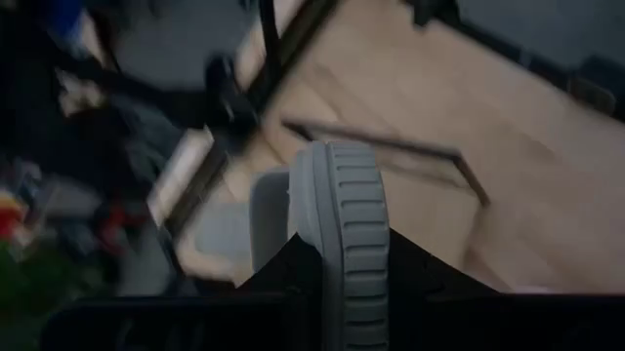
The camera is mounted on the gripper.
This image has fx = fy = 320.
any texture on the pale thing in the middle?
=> Yes, it has a column of short raised horizontal ribs.
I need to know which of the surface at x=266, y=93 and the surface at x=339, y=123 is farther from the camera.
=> the surface at x=266, y=93
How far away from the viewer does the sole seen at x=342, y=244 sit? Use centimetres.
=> around 7.9 centimeters
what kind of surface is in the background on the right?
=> A light tan, wood-coloured surface, blurred and dimly lit.
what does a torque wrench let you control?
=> How tightly a bolt is turned
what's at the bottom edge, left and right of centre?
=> Black gripper jaws, one on each side.
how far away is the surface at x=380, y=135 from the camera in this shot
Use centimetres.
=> around 48.8 centimeters
